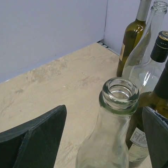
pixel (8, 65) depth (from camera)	53.2 cm
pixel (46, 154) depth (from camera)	10.9 cm
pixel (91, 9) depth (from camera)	62.6 cm
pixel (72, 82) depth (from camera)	54.0 cm
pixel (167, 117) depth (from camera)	20.4 cm
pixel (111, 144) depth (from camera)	15.2 cm
